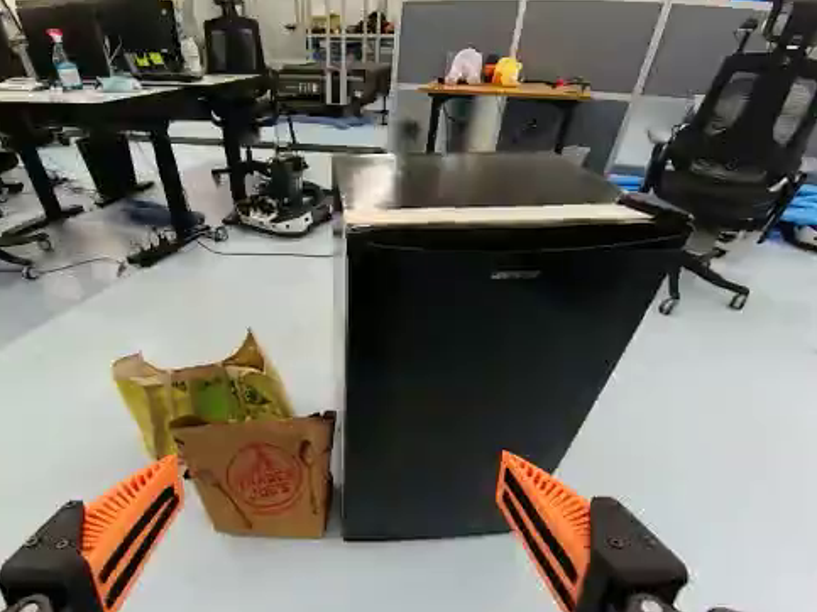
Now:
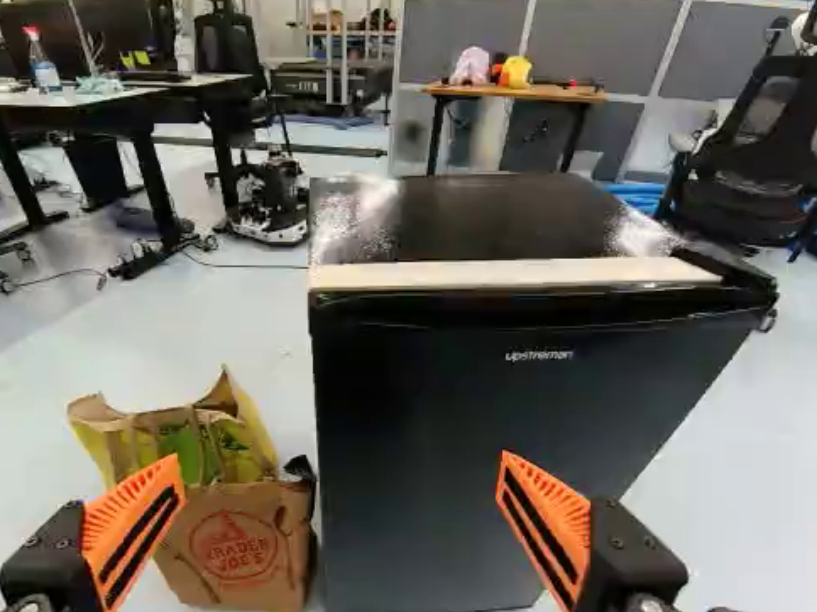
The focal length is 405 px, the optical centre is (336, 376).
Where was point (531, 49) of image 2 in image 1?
[522, 50]
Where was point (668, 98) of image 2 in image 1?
[651, 96]
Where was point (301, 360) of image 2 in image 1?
[312, 336]
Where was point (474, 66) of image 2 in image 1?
[468, 67]
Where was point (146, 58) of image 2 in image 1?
[160, 59]
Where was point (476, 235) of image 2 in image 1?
[468, 192]
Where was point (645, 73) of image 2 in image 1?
[629, 72]
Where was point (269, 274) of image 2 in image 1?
[278, 261]
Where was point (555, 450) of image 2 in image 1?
[533, 364]
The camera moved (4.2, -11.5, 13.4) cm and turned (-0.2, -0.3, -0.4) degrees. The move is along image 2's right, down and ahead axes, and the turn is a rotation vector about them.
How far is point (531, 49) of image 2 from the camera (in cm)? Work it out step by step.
Same point in image 1: (522, 50)
Lens distortion: small
Without the rotation = (522, 50) rotated by (0.2, 0.3, 0.4) degrees = (527, 48)
Disparity in x = 527 - 531 = -4 px, too small to triangulate
Depth by eye ≈ 244.7 cm
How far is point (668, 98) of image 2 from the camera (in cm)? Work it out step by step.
Same point in image 1: (651, 96)
Lens distortion: too large to triangulate
Depth by eye ≈ 244.3 cm
